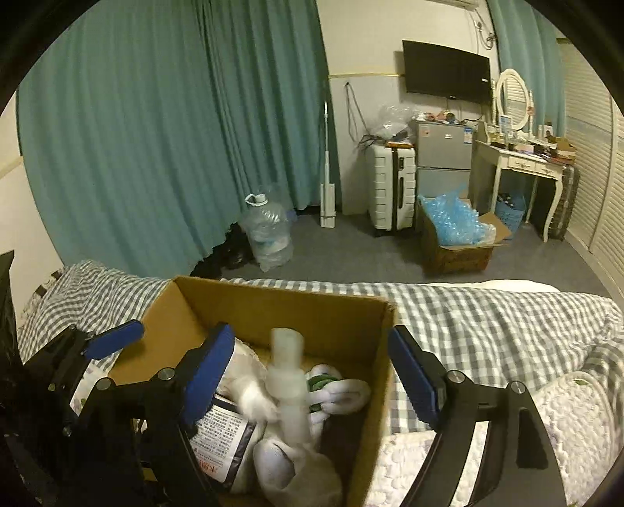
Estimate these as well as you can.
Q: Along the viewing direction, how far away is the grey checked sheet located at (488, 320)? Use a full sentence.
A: The grey checked sheet located at (488, 320) lies at roughly 24.5 centimeters from the camera.
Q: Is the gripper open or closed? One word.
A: Open
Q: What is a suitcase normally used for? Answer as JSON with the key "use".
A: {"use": "carrying clothes and belongings when travelling"}
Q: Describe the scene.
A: A bedroom is seen from above a bed with a checked sheet, where an open cardboard box holds white items and a label with printed text. Black gripper parts with blue pads frame the view. Behind the bed are teal curtains, a white suitcase, a wall-mounted TV and a white dressing table with an oval mirror.
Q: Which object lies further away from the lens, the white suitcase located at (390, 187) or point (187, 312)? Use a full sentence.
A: Depth comparison of the white suitcase located at (390, 187) and point (187, 312): the farther is the white suitcase located at (390, 187).
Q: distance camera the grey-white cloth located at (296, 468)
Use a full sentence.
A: Seen from the camera, the grey-white cloth located at (296, 468) lies at a depth of 11.9 centimeters.
